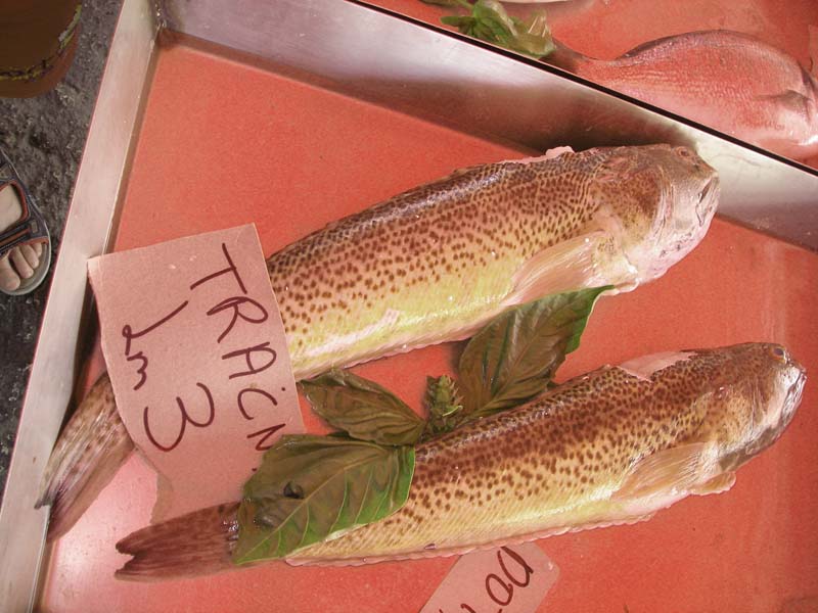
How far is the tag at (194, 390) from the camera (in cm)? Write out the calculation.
Endpoints: (169, 240), (235, 499)
True size: about 12.7 cm
Size in pixels = sqrt((235 - 169)^2 + (499 - 240)^2) = 267 px
Focal length: about 900 px
Depth = focal length * true size / size in pixels = 900 * 12.7 / 267 = 42.8 cm
